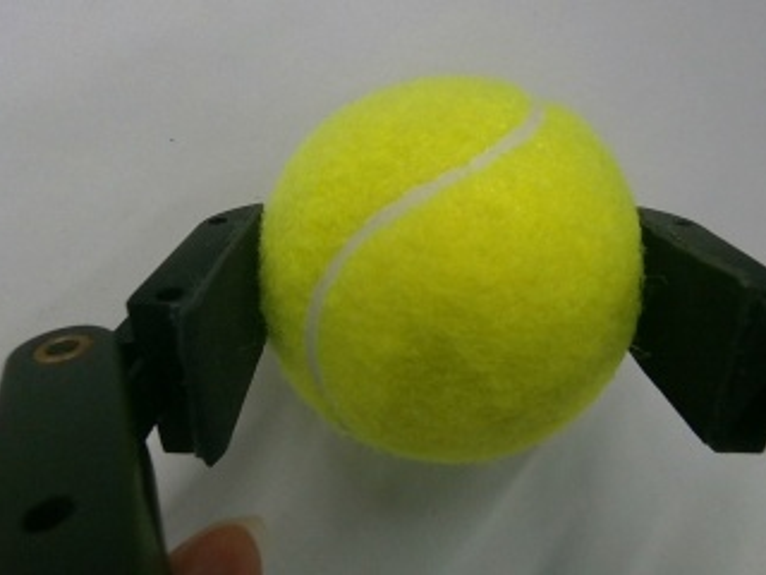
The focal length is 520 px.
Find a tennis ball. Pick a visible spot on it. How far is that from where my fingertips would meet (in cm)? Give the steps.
Where the fingertips would meet: at (432, 265), depth ≈ 10.8 cm
Tennis ball: at (448, 267), depth ≈ 5.8 cm
Ahead = object depth − fingertip depth = 5.8 − 10.8 = -5.0 cm
Right of the fingertips ≈ 0.0 cm
Down from the fingertips ≈ 0.2 cm
Total distance = √(ahead² + right² + down²) = √((-5.0)² + 0.0² + 0.2²) = 5.0 cm
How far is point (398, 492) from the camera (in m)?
0.110
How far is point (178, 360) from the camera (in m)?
0.073
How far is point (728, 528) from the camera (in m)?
0.120
